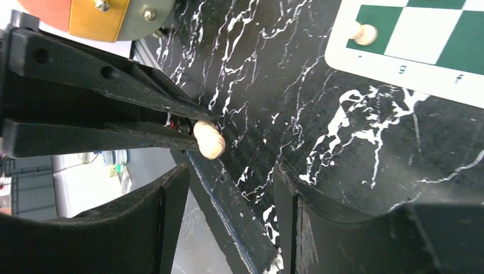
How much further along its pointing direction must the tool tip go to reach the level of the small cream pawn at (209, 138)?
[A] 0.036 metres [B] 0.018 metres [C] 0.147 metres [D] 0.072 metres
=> [B]
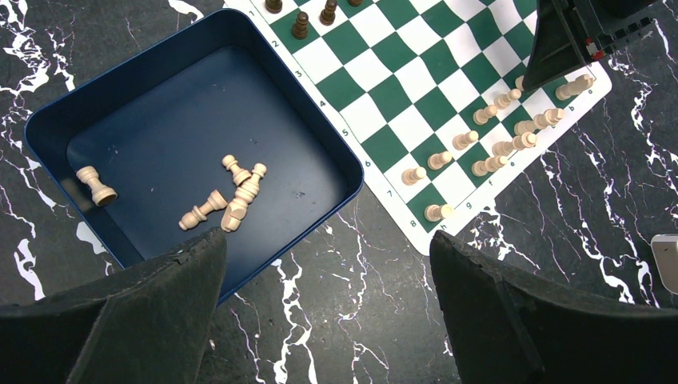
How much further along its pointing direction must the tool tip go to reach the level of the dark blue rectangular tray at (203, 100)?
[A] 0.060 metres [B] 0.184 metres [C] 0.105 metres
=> [B]
